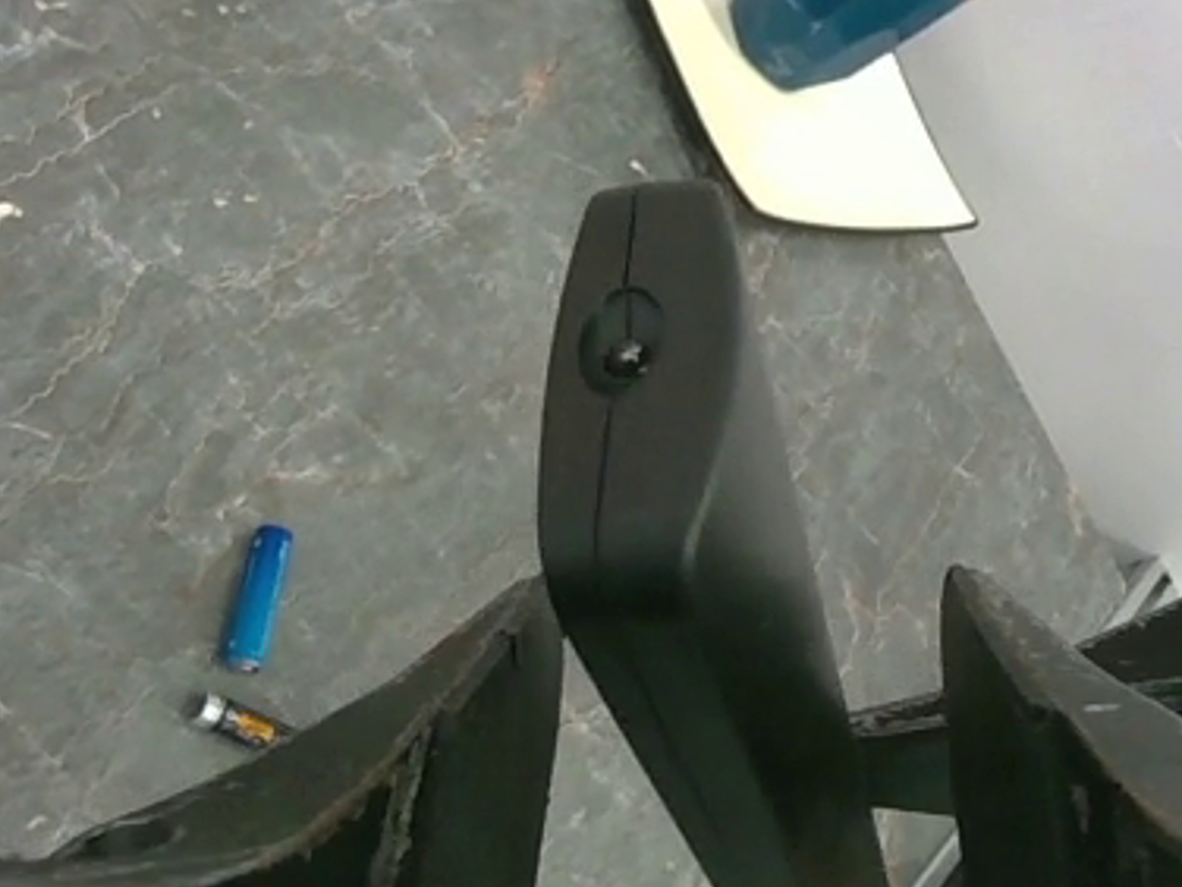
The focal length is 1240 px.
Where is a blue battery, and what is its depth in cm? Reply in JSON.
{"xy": [249, 636], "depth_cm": 33.8}
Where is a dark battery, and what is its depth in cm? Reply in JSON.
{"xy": [215, 712], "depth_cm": 32.3}
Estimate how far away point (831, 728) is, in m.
0.138
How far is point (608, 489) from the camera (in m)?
0.087
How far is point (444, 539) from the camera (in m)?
0.406
